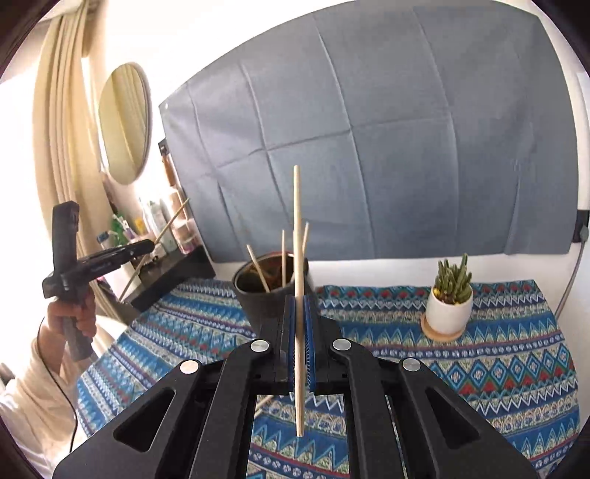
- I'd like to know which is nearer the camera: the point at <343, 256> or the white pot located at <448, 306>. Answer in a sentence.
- The nearer to the camera, of the point at <343, 256> and the white pot located at <448, 306>, is the white pot located at <448, 306>.
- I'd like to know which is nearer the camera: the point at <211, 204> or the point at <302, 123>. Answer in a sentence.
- The nearer to the camera, of the point at <211, 204> and the point at <302, 123>, is the point at <302, 123>.
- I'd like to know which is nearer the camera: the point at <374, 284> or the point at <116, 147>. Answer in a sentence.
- The nearer to the camera, of the point at <374, 284> and the point at <116, 147>, is the point at <374, 284>.
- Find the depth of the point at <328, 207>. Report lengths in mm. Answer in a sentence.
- From the look of it, the point at <328, 207> is 511 millimeters from the camera.
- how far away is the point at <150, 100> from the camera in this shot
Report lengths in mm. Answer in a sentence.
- The point at <150, 100> is at a depth of 570 millimeters.
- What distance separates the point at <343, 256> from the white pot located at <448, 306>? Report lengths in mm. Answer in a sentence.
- A straight line from the point at <343, 256> to the white pot located at <448, 306> would be 326 millimeters long.
